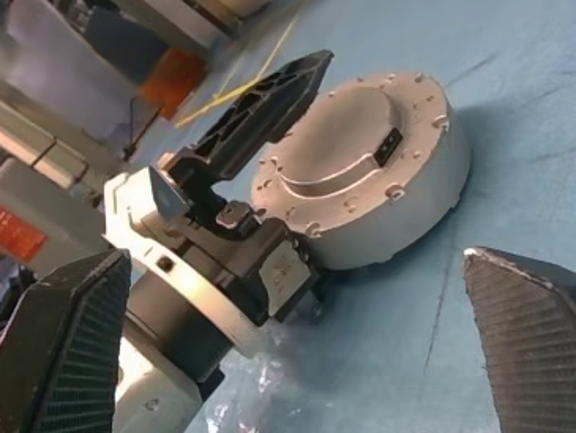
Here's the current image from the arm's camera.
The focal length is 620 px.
width of the motor housing located at (x=401, y=199) in scene (centimeters): 8
measured depth of the lid located at (x=343, y=128) (centimeters): 27
the lid located at (x=343, y=128) width estimate (centimeters): 8
